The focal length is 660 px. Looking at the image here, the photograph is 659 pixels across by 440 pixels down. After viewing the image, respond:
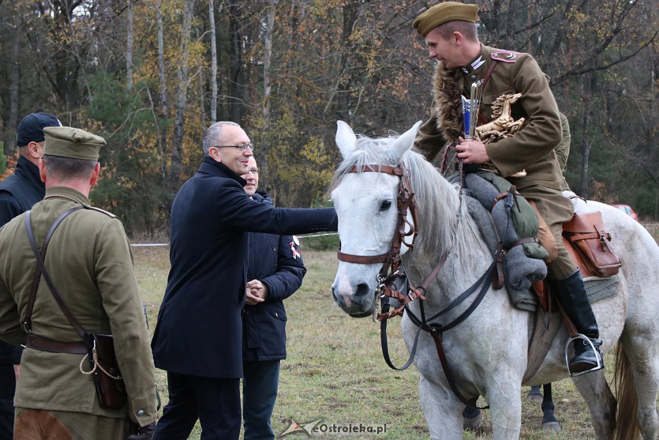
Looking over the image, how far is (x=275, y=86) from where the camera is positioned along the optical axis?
2306cm

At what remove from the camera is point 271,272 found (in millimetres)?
4309

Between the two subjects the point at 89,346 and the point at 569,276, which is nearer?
the point at 89,346

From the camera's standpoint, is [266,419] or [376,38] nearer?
[266,419]

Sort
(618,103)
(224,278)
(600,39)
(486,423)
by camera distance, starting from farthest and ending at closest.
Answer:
(618,103) → (600,39) → (486,423) → (224,278)

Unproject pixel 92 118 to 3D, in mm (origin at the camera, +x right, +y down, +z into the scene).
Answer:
(-7399, -3161, 20797)

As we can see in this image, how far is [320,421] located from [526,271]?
9.79 ft

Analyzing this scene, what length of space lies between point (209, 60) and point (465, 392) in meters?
24.2

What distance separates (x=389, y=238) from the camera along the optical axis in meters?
2.95

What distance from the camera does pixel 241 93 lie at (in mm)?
26484

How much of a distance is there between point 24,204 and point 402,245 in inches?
88.9

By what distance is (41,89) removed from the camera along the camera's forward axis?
86.1 ft

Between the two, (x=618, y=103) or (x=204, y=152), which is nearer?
(x=204, y=152)

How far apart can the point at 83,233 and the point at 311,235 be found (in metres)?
16.7

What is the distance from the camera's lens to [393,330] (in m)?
9.52

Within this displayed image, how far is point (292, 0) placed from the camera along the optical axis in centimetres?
2034

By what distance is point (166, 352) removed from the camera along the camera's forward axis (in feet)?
11.5

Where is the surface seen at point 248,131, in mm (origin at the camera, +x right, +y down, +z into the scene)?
(-2515, -2766, 20703)

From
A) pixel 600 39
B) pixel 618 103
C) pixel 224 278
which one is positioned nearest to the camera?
pixel 224 278

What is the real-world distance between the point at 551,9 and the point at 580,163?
10.8 meters

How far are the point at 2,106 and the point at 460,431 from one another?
26557 millimetres

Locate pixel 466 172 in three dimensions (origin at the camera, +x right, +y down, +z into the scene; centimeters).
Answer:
(80, -27, 387)

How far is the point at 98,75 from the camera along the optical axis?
822 inches
